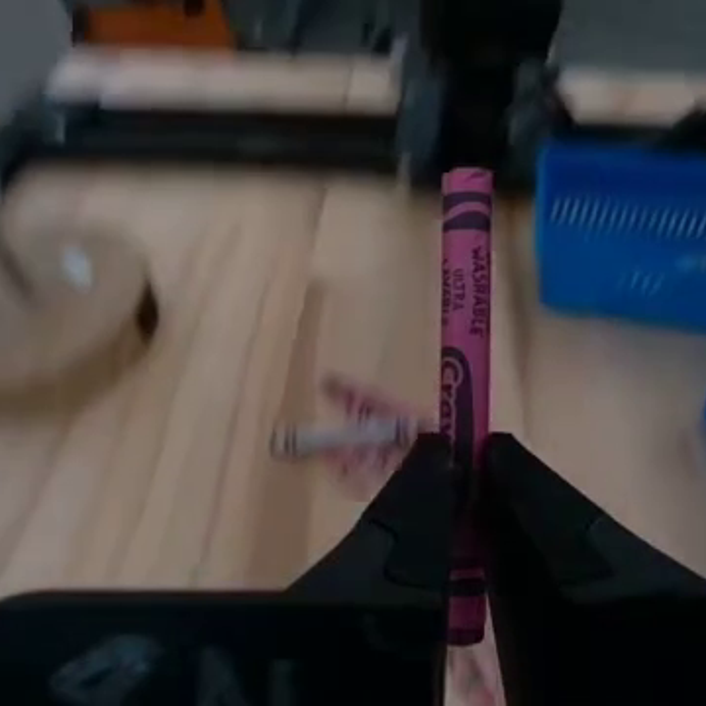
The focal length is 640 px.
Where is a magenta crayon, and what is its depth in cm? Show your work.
Location: (465, 183)
Endpoints: (461, 644), (467, 169)
Apparent size = √((467 − 461)² + (644 − 169)²) = 475 px
True size ≈ 7.7 cm
Distance = focal length × true size ÷ apparent size = 640 × 7.7 ÷ 475 = 10.4 cm
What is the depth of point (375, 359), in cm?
38.7
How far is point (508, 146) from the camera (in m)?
0.486
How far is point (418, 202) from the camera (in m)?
0.486
